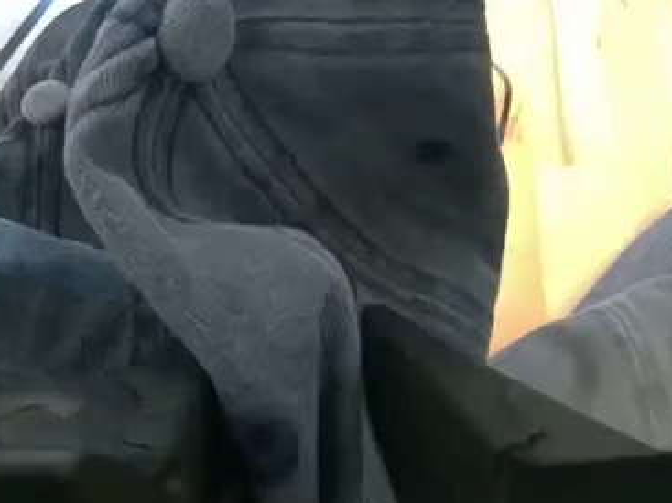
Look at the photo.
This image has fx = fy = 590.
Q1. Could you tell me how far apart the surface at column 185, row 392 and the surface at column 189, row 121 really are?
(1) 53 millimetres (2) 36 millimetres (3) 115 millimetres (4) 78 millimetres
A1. 1

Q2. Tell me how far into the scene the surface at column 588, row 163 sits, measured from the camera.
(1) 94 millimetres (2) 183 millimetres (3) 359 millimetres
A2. 3

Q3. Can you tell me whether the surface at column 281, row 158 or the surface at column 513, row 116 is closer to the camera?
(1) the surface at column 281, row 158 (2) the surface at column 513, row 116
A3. 1

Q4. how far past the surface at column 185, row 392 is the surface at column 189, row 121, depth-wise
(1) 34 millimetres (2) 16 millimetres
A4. 1

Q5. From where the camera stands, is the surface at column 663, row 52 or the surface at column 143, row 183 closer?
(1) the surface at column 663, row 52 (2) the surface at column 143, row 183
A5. 2

